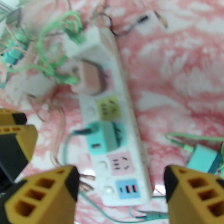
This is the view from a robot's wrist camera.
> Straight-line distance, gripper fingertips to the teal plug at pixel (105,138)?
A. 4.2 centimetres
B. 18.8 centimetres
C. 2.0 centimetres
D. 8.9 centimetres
D
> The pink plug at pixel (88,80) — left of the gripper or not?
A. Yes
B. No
A
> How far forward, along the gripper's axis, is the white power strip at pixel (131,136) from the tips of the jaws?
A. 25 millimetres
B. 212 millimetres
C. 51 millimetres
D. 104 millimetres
D
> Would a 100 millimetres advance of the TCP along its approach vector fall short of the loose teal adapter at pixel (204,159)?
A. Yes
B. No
B
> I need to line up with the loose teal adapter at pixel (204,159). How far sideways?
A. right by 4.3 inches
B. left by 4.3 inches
A
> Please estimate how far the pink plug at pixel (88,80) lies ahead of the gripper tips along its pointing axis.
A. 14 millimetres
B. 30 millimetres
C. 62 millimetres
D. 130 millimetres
D
